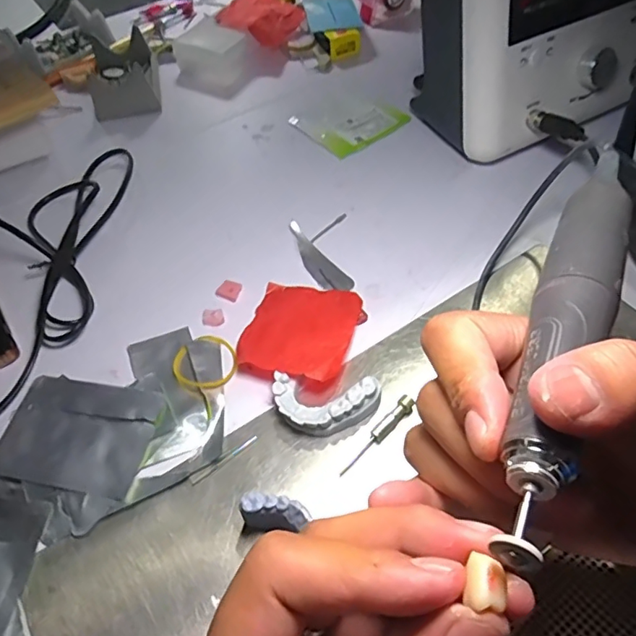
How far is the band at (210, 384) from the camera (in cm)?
34.6
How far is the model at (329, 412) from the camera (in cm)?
31.2
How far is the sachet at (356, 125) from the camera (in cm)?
51.0
